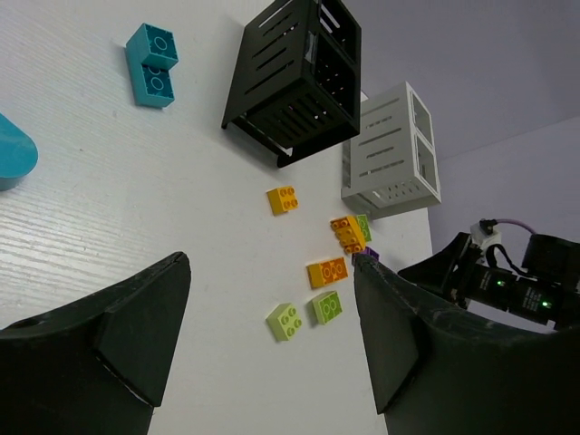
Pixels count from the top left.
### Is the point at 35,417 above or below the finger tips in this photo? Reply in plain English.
The point at 35,417 appears below the finger tips in the photo.

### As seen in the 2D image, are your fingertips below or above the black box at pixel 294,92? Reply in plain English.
The fingertips appear below the black box at pixel 294,92 in the 2D image.

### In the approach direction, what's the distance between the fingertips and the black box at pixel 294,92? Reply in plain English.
I'd say 26.3 cm.

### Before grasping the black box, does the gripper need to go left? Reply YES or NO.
NO

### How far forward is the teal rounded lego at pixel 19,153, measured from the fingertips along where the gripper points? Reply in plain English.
It's 10.6 cm.

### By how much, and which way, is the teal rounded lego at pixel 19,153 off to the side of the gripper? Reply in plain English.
Looks like 17.6 cm to the left.

